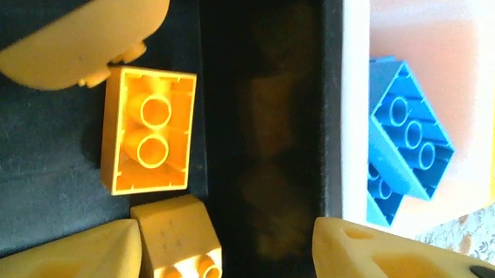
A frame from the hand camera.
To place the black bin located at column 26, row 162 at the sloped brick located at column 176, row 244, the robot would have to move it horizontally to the right in the image.
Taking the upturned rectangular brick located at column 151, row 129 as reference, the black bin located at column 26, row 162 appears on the left side in the photo.
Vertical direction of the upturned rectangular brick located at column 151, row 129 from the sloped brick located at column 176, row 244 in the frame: up
